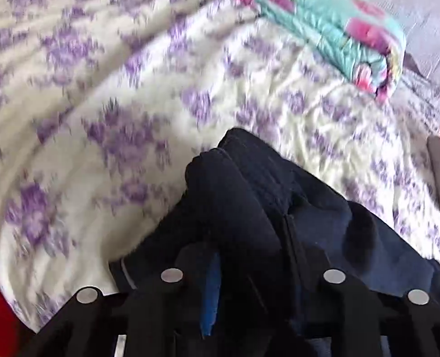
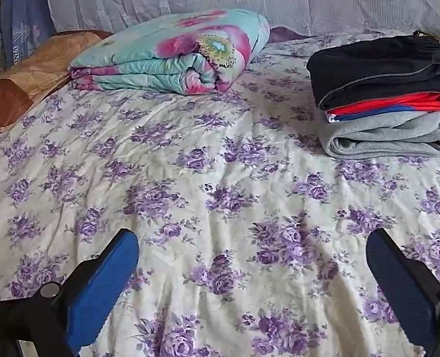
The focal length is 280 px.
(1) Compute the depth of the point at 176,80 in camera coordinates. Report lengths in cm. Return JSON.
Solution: {"estimate_cm": 53.7}
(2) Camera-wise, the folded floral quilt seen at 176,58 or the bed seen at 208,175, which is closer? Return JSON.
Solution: {"estimate": "bed"}
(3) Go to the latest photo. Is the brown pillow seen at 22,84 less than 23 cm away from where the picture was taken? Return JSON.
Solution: {"estimate": false}
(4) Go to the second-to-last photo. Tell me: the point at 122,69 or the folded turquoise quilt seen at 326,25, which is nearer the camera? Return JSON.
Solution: {"estimate": "point at 122,69"}
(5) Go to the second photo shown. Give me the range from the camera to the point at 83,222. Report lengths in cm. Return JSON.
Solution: {"estimate_cm": 28.3}
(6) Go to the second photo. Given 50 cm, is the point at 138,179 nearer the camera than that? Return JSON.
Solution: {"estimate": true}
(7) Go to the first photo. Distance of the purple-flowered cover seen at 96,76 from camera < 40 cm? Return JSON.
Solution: {"estimate": true}
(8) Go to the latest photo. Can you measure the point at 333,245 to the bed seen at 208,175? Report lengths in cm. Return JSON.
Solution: {"estimate_cm": 17.1}
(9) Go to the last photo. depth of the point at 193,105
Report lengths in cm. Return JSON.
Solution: {"estimate_cm": 49.3}
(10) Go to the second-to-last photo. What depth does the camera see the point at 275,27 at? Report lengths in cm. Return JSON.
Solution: {"estimate_cm": 47.4}
